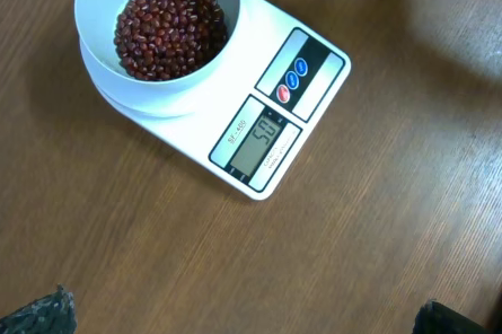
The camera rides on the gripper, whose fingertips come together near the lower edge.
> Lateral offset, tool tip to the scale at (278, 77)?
I'd say 0.025 m to the right.
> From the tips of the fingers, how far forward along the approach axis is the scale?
Roughly 0.258 m.
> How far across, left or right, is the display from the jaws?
Roughly 0.012 m to the right for the display.
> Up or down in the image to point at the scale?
Go up.
